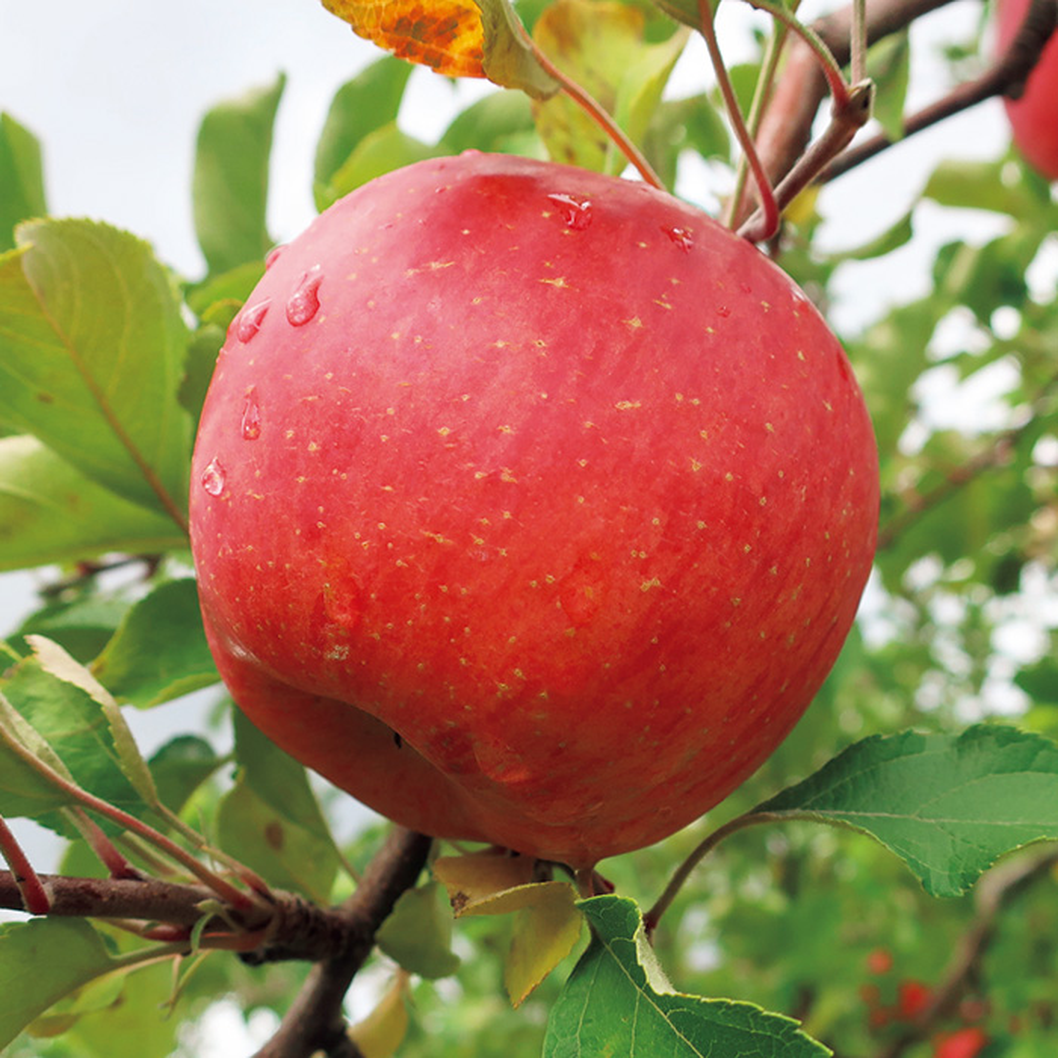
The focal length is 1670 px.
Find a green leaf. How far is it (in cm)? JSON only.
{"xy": [235, 179], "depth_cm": 33.0}
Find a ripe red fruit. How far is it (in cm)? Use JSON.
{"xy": [529, 504], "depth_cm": 19.4}
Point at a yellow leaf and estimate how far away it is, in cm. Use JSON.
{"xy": [541, 939], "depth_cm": 21.3}
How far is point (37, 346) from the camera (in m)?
0.25
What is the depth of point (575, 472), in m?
0.19
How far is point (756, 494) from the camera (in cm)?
20.1
